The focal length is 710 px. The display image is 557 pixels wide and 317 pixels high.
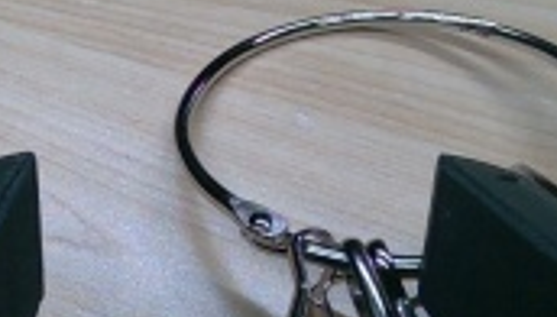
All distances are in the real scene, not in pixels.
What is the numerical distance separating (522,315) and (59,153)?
104mm

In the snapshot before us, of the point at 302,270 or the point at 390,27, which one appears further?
the point at 390,27

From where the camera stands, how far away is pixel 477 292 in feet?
0.294

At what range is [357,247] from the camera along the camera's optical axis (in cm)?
10.8

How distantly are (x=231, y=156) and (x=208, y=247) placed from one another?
2.3 centimetres

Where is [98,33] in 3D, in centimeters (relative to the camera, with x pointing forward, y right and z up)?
(17.6, -4.6, 3.2)

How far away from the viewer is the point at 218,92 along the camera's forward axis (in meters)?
0.166

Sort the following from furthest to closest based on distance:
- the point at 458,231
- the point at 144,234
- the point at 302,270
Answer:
1. the point at 144,234
2. the point at 302,270
3. the point at 458,231

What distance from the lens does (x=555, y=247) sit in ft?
0.257

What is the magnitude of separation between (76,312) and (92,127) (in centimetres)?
4.6

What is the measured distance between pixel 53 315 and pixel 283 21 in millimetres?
95

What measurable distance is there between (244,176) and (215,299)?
3.0cm

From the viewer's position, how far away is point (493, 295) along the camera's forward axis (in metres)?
0.086

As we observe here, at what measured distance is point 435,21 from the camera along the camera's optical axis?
18.3 cm

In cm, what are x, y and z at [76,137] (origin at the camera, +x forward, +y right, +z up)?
(15.5, -4.6, 0.5)

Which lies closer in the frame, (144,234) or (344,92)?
(144,234)

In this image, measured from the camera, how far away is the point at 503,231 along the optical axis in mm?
85

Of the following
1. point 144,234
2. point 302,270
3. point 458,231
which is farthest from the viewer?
point 144,234

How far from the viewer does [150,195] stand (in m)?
0.147

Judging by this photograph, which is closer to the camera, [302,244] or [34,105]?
[302,244]

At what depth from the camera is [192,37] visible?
0.177 m

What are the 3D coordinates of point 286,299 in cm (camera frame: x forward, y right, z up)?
(13.5, 0.1, -2.7)

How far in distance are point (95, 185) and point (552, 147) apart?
0.099m
